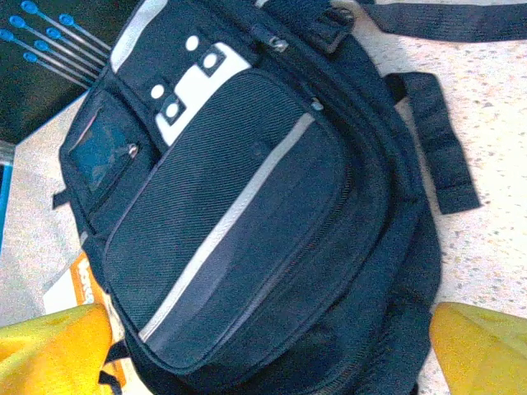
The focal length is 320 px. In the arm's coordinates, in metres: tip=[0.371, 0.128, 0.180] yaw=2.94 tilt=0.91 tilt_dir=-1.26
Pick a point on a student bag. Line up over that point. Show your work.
Student bag: pixel (247, 222)
Going straight down, the gripper lands at: (375, 308)
Offset right in the image ≈ -0.079 m
Offset up in the image ≈ 0.057 m
Image right, in the arm's axes = (cos(yaw), sin(yaw)) = (cos(2.94), sin(2.94)) = (-0.980, 0.200)
Image up, in the arm's axes = (-sin(yaw), cos(yaw)) = (-0.200, -0.980)
Move = offset right × image right + offset up × image up = -0.079 × (-0.980, 0.200) + 0.057 × (-0.200, -0.980) = (0.066, -0.072) m
Goal = tip + move = (0.371, 0.128) + (0.066, -0.072) = (0.437, 0.056) m
Distance to move = √(0.066² + (-0.072)²) = 0.098 m
Lined up already (within 0.02 m)? 0.098 ≥ 0.02, so no
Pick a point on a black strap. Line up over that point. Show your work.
Black strap: pixel (436, 148)
Going straight down, the gripper lands at: (375, 308)
Offset right in the image ≈ 0.043 m
Offset up in the image ≈ 0.107 m
Image right, in the arm's axes = (cos(yaw), sin(yaw)) = (cos(2.94), sin(2.94)) = (-0.980, 0.200)
Image up, in the arm's axes = (-sin(yaw), cos(yaw)) = (-0.200, -0.980)
Move = offset right × image right + offset up × image up = 0.043 × (-0.980, 0.200) + 0.107 × (-0.200, -0.980) = (-0.064, -0.096) m
Goal = tip + move = (0.371, 0.128) + (-0.064, -0.096) = (0.307, 0.032) m
Distance to move = √((-0.064)² + (-0.096)²) = 0.115 m
Lined up already (within 0.02 m)? 0.115 ≥ 0.02, so no
